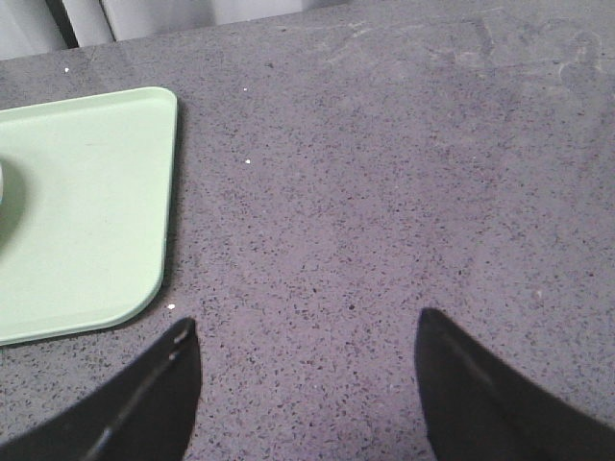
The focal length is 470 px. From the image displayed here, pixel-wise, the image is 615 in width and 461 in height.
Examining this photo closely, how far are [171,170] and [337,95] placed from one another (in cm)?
17.3

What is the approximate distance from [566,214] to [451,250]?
0.085 m

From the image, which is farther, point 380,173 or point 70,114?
point 70,114

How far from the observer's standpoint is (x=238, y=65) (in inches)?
20.01

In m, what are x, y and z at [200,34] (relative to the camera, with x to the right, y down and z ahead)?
(-0.124, -0.220, 0.565)

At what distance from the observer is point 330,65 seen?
48.8 centimetres

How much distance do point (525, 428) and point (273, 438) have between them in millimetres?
208

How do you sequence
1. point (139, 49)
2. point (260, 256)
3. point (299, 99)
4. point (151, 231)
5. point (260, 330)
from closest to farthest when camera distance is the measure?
point (260, 330) < point (260, 256) < point (151, 231) < point (299, 99) < point (139, 49)

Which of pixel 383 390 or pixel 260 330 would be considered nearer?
pixel 383 390

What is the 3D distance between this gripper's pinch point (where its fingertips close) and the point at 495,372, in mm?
45

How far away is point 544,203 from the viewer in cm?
33.6

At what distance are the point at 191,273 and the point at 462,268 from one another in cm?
18.1

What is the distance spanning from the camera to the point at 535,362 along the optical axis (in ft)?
0.859

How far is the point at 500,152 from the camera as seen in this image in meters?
0.375

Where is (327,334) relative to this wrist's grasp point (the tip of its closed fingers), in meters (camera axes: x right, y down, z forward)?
(0.011, 0.038, 0.170)

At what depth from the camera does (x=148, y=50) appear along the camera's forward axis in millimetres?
551

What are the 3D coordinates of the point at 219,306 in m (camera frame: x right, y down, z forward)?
(-0.055, 0.057, 0.307)

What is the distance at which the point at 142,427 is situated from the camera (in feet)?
0.251

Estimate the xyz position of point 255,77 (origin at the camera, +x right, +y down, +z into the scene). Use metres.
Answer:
(-0.051, -0.147, 0.490)

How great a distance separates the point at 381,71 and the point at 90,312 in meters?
0.339

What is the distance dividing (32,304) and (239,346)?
149 mm

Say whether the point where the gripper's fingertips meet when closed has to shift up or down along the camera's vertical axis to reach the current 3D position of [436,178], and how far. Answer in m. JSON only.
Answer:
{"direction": "up", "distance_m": 0.064}

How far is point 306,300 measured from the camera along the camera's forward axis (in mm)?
303

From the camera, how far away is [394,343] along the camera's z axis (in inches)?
10.93

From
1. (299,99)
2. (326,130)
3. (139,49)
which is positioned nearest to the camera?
(326,130)

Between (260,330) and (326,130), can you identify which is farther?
(326,130)

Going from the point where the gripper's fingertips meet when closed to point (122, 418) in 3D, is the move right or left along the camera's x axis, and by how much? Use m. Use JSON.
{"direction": "left", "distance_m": 0.031}
